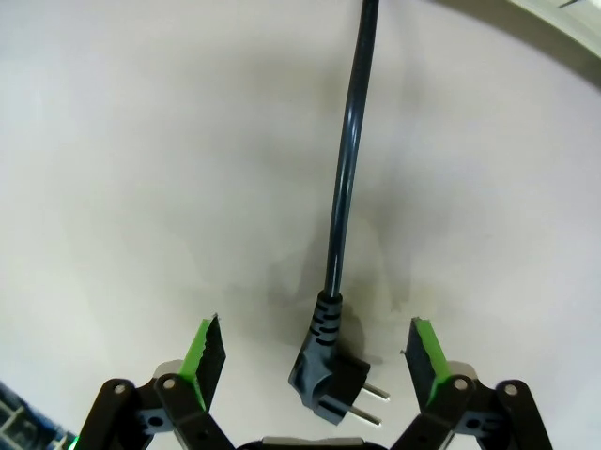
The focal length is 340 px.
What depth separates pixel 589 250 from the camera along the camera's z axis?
0.136 meters

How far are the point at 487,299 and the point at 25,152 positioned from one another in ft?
0.936

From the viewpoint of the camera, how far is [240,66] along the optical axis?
13.5 centimetres

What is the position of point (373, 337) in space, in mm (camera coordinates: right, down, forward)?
(37, 54, 167)

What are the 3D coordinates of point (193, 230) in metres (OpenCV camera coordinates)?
(-0.053, -0.002, 0.162)

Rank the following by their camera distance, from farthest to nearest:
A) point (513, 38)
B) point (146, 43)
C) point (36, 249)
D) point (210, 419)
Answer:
point (36, 249)
point (146, 43)
point (513, 38)
point (210, 419)

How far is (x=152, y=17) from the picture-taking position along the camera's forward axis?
0.429 ft

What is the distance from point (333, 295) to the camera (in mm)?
144

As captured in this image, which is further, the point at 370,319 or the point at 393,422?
the point at 393,422

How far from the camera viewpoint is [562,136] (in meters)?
0.123

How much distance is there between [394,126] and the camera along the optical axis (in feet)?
0.442

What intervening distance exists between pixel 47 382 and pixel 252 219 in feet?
0.881

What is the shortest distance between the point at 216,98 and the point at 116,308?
138 millimetres

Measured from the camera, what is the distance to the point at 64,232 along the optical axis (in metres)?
0.175

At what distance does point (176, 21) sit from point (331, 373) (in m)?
0.183

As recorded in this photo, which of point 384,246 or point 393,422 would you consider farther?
point 393,422

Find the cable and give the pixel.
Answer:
[344, 187]

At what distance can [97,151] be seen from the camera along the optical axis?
0.511ft

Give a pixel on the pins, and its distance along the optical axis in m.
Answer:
(372, 391), 0.175 m
